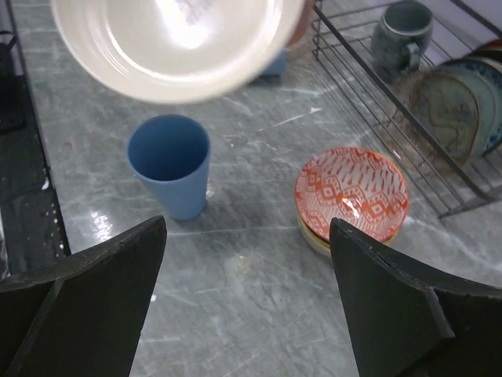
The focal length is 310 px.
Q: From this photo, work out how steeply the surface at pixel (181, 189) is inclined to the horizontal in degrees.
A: 83
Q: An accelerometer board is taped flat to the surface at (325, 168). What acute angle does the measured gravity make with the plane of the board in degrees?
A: 26
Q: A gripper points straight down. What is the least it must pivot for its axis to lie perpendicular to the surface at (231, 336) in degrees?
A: 0
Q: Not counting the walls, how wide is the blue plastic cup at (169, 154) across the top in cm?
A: 8
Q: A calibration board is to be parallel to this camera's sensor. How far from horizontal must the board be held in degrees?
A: 28
